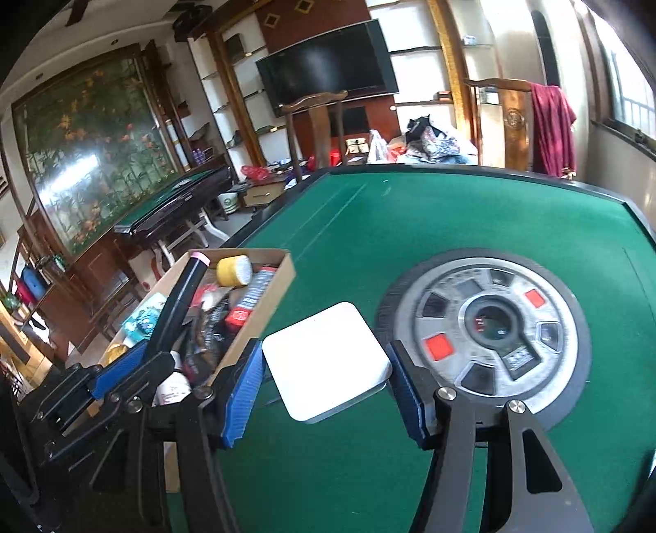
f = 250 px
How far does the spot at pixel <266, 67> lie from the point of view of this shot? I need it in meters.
~1.71 metres
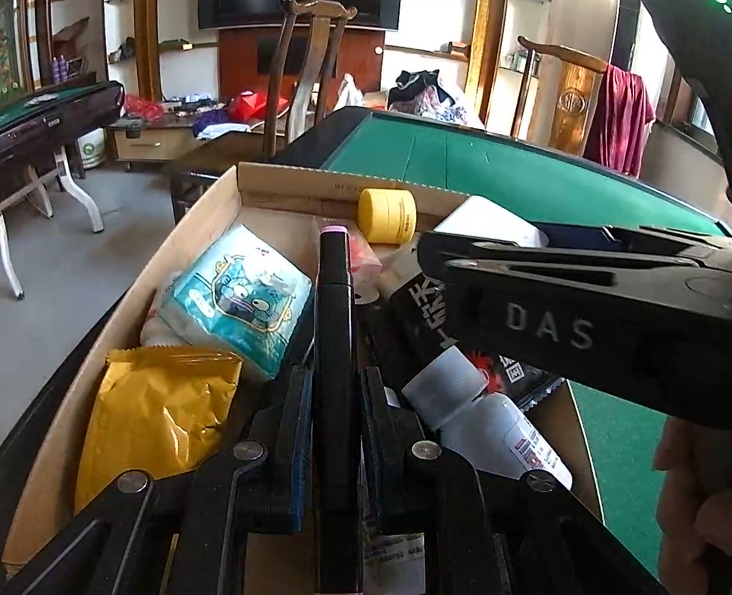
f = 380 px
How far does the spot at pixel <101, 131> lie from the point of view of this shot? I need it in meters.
~2.04 metres
